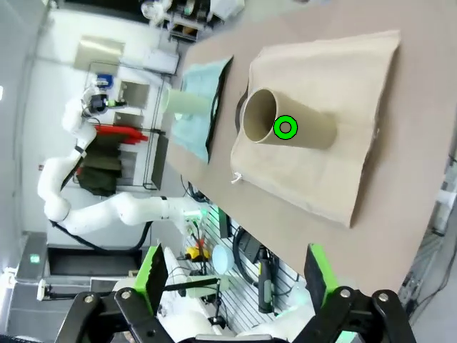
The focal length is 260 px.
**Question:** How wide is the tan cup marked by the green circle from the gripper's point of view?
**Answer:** 7.4 centimeters

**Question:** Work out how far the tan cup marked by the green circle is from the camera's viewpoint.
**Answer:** 36.8 centimeters

